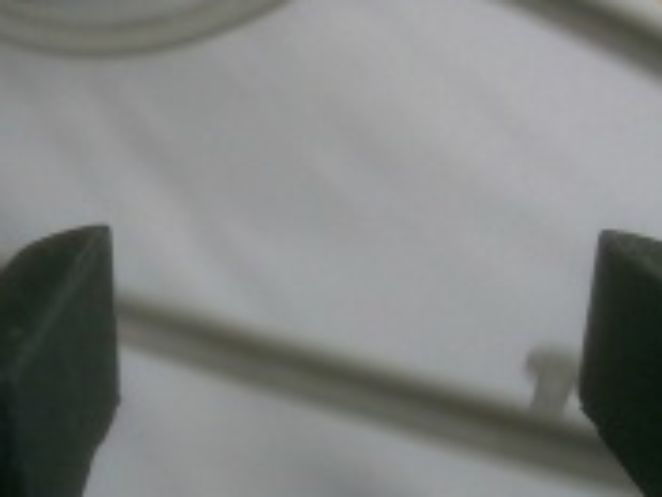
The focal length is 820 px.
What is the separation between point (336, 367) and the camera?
26.5 centimetres

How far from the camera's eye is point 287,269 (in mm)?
290

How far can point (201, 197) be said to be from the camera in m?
0.31

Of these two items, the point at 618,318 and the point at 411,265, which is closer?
the point at 618,318

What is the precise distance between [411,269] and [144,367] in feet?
0.33

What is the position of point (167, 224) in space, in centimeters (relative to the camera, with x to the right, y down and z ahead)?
(-6.0, -0.9, 29.5)

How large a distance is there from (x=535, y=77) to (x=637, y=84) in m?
0.05

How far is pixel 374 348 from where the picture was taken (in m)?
0.27

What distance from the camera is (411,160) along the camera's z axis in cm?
33.6

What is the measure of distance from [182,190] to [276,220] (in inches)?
1.49

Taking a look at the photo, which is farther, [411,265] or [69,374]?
[411,265]

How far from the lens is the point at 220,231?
29.7 cm

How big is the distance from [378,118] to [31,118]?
5.63 inches

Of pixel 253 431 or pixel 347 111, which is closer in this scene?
pixel 253 431

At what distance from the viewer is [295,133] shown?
33.7cm

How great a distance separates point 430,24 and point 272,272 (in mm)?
178

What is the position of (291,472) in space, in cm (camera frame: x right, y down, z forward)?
(-1.2, 6.6, 24.2)

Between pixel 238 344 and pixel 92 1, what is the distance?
201mm

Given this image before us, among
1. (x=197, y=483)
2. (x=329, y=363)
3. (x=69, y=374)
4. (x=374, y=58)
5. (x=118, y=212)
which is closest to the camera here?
(x=69, y=374)

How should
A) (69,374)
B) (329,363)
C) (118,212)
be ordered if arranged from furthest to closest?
(118,212)
(329,363)
(69,374)

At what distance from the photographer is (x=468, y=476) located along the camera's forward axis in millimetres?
250

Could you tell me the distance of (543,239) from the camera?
31.9 centimetres

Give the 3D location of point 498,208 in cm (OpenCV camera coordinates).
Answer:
(6.5, -1.6, 32.5)
